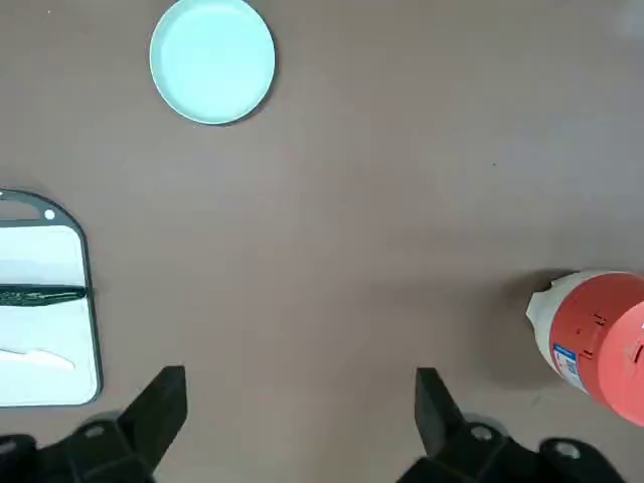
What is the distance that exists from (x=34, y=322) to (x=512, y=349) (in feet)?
2.58

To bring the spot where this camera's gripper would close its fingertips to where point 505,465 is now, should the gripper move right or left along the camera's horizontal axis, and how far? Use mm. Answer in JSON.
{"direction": "right", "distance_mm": 50}

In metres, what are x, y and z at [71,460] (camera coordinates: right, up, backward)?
(-0.057, -0.049, -0.088)

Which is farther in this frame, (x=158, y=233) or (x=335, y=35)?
(x=158, y=233)

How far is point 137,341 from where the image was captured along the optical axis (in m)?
0.65

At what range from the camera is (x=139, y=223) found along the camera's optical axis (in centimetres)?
61.9

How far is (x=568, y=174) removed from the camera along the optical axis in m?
0.60

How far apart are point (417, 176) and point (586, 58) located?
11.80 inches

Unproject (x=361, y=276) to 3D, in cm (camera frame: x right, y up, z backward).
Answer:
(6.1, -4.6, -62.4)

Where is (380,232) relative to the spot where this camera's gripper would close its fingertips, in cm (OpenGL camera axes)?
(9.8, 7.3, -45.8)

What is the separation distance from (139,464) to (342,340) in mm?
573

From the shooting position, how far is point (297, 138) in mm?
597

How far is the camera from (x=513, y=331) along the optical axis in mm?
631

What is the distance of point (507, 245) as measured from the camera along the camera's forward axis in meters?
0.61

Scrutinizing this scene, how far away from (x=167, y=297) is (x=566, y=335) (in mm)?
588

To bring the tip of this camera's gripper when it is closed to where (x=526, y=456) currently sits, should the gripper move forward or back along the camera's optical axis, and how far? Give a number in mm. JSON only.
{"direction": "back", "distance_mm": 60}

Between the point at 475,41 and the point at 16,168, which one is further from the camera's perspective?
the point at 16,168

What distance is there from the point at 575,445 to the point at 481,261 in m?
0.56

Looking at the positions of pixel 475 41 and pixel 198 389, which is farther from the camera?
pixel 198 389

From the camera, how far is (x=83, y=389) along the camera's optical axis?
2.143 feet

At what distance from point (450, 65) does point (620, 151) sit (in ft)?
0.96

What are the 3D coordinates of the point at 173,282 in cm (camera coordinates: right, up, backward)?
(-24.3, -5.7, -63.1)

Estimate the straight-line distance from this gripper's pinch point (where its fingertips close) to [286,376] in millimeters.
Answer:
523

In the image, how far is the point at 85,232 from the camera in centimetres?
62.3

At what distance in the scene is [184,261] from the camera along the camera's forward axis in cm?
62.6
